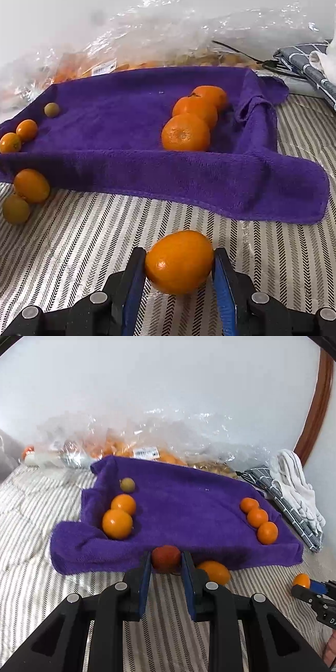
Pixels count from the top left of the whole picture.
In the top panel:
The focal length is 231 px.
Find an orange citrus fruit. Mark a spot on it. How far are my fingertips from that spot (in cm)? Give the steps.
Where the fingertips would meet: pixel (180, 258), depth ≈ 12.9 cm
Orange citrus fruit: pixel (179, 262), depth ≈ 10.0 cm
Ahead = object depth - fingertip depth = 10.0 - 12.9 = -2.9 cm
Right of the fingertips ≈ -0.1 cm
Down from the fingertips ≈ -0.7 cm
Total distance = √(ahead² + right² + down²) = √((-2.9)² + (-0.1)² + (-0.7)²) = 3.0 cm
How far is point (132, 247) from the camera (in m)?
0.147
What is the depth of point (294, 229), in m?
0.140
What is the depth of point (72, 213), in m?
0.173
